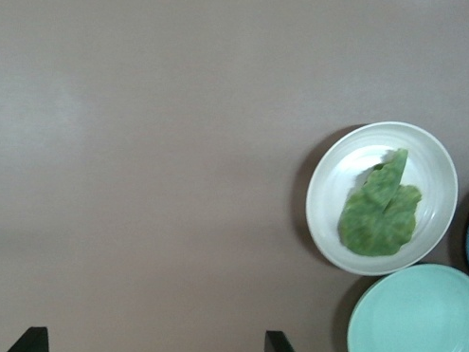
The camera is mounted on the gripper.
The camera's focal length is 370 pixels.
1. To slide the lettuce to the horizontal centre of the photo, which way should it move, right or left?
Left
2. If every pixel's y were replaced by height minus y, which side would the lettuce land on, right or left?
Right
